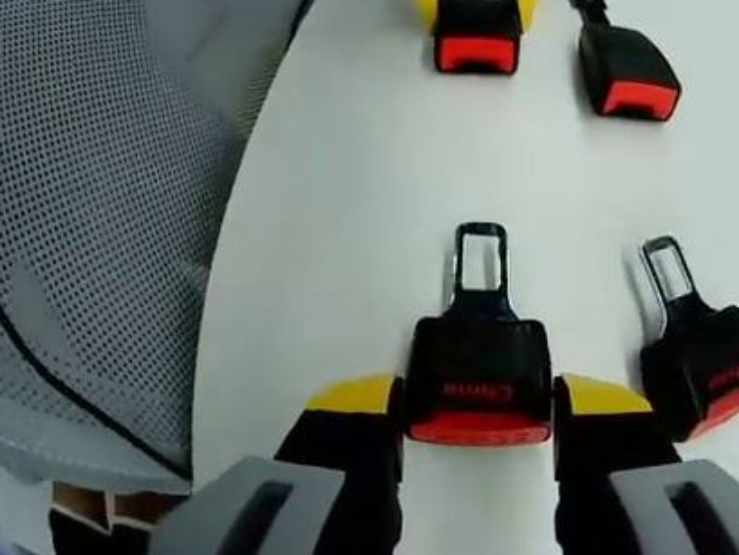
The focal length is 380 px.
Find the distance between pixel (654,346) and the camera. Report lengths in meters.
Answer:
0.120
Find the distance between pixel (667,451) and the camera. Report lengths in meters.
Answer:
0.058
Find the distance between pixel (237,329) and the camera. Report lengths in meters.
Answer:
0.172
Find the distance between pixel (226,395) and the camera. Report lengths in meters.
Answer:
0.163
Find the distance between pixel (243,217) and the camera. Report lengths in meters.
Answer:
0.194
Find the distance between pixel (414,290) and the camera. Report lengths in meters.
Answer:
0.163
